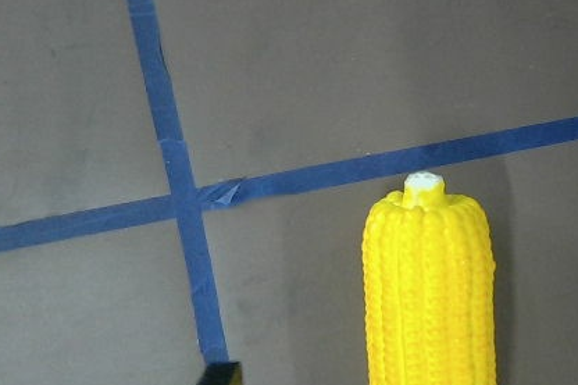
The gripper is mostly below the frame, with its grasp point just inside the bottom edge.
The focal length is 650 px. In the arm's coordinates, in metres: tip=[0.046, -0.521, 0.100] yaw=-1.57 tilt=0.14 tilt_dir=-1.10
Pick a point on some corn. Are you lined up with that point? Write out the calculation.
Corn: at (430, 264)
Spot straight below the gripper: (399, 294)
Error right in the image ~ 0.010 m
Error up in the image ~ 0.011 m
Image right, in the arm's axes = (cos(yaw), sin(yaw)) = (cos(-1.57), sin(-1.57)) = (0.001, -1.000)
Image up, in the arm's axes = (-sin(yaw), cos(yaw)) = (1.000, 0.001)
Move = error right * image right + error up * image up = 0.010 * (0.001, -1.000) + 0.011 * (1.000, 0.001) = (0.011, -0.010) m
Target = tip + move = (0.046, -0.521) + (0.011, -0.010) = (0.057, -0.531) m
Length of the move = sqrt(0.011**2 + (-0.010)**2) = 0.015 m
Lined up (within 0.02 m)? 0.015 < 0.02, so yes
